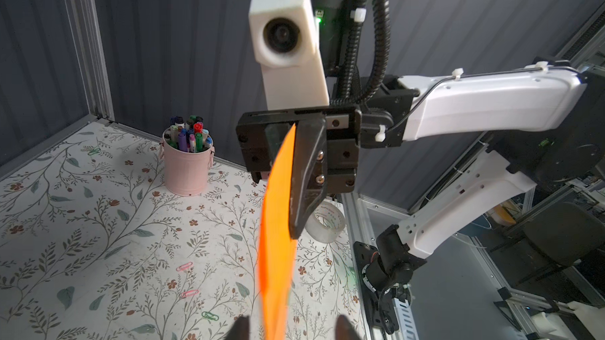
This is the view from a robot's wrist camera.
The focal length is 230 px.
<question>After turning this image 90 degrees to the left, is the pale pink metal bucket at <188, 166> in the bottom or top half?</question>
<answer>bottom</answer>
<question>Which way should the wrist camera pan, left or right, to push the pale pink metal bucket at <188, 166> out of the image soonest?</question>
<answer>right</answer>
